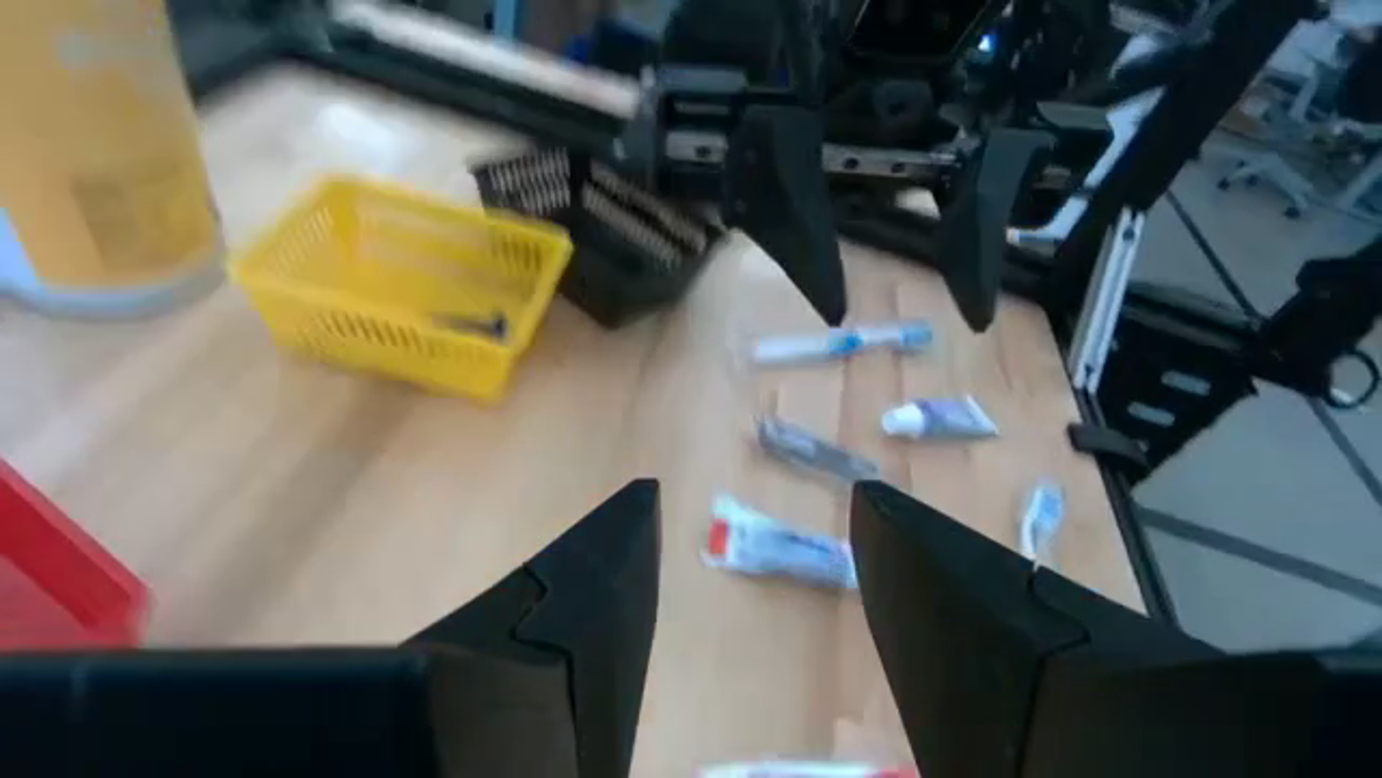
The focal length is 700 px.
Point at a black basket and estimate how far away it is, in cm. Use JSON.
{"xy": [644, 240], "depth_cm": 52.5}
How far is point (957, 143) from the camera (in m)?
0.280
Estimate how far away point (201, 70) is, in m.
0.532
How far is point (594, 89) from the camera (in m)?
0.704
